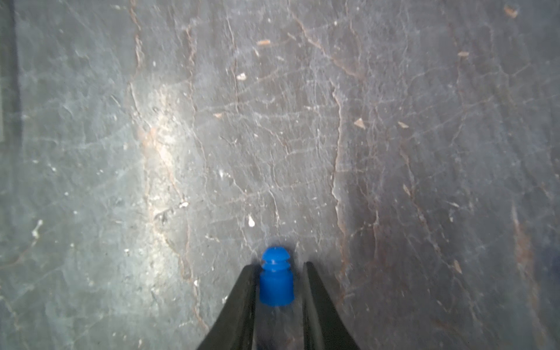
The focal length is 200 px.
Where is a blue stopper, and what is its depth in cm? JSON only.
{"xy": [277, 277], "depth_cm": 9.1}
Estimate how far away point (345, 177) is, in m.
0.106
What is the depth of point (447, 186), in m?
0.109
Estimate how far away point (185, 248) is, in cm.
9.9
